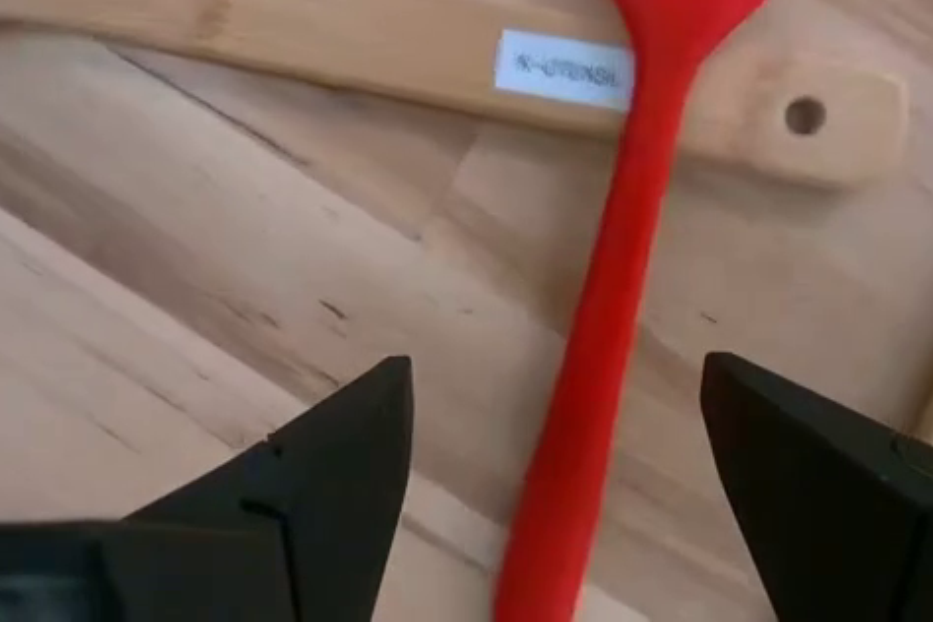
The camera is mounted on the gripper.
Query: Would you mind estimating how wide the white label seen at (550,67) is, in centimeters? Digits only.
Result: 1.2
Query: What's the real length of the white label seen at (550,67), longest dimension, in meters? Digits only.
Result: 0.029
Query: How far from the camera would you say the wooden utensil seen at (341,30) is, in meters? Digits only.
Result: 0.139
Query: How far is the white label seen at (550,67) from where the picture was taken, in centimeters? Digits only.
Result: 13.5
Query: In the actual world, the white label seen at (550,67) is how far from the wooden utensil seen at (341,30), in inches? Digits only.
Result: 1.8
